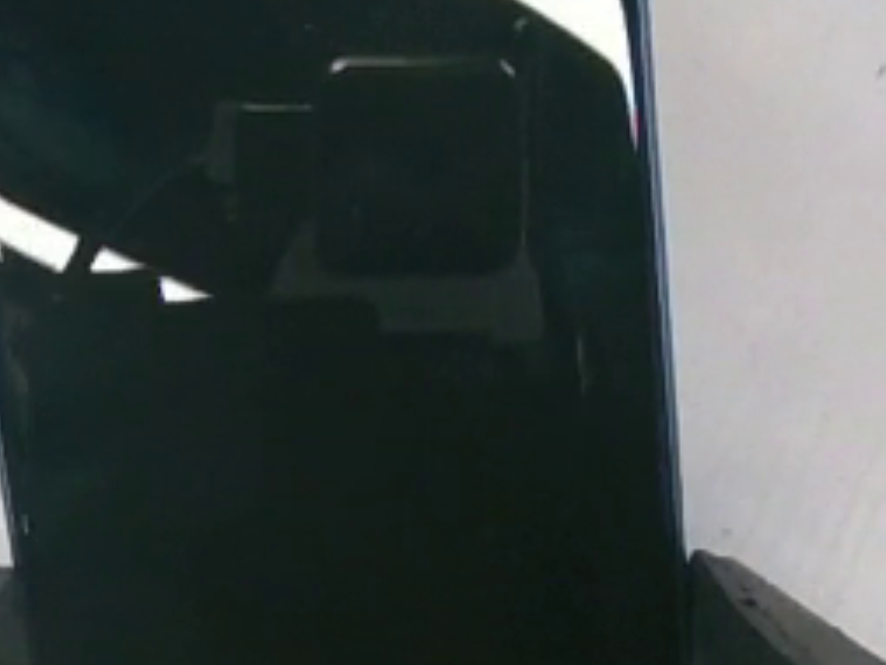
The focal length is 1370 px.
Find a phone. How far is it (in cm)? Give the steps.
Location: (299, 120)
Edges: (13, 525), (672, 464)
Size in pixels = sqrt((672 - 13)**2 + (525 - 464)**2) = 662 px
Actual size ~ 6.8 cm
Depth = focal length * actual size / size in pixels = 1370 * 6.8 / 662 = 14.1 cm
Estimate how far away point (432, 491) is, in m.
0.141
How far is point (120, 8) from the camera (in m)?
0.133
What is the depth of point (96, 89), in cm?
13.4
